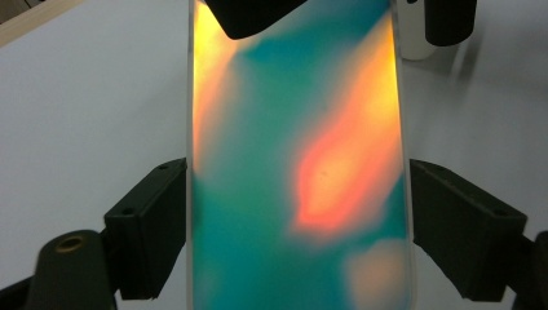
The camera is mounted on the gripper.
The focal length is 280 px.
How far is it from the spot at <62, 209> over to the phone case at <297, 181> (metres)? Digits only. 0.189
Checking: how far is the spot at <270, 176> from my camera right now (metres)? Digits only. 0.080
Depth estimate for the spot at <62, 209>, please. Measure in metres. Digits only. 0.189
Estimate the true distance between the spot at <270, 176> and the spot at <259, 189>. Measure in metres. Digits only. 0.005
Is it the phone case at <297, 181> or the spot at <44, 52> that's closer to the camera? phone case at <297, 181>
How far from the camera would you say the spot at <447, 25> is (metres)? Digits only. 0.168
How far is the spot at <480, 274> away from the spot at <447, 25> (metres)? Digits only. 0.162
